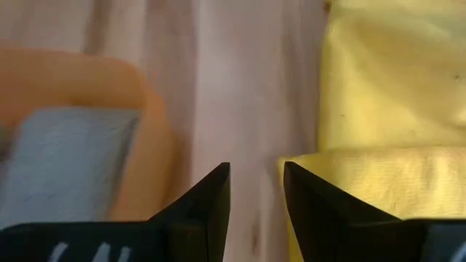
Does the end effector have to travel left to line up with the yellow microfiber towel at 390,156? No
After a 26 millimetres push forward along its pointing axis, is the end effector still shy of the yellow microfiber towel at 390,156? Yes
